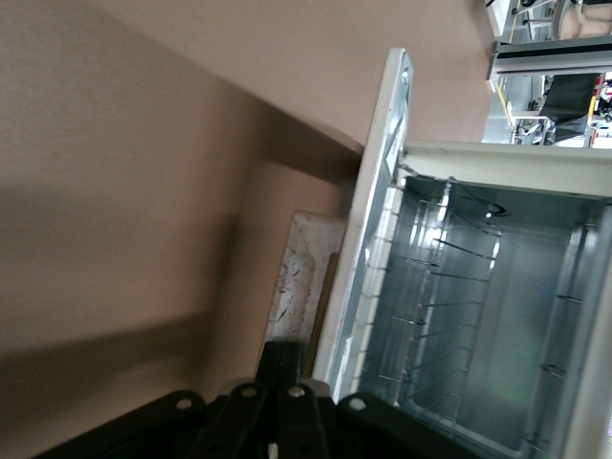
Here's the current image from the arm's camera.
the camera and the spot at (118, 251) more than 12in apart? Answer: no
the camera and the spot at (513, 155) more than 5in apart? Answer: yes
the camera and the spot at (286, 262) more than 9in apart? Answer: no
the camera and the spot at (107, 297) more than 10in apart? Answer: no
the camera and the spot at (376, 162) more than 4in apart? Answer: yes
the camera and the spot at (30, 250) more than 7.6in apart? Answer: no
